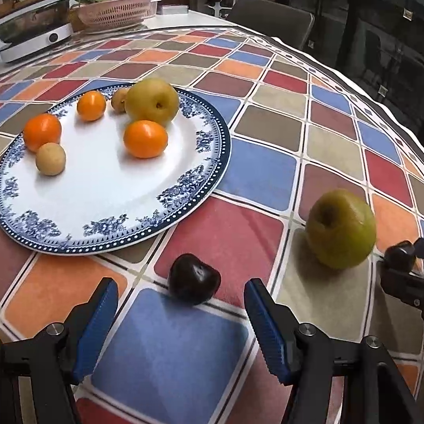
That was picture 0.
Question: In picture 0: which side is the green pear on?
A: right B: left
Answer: A

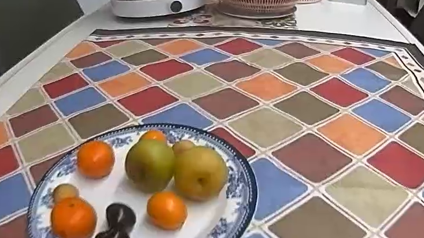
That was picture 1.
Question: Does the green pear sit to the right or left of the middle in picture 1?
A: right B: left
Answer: B

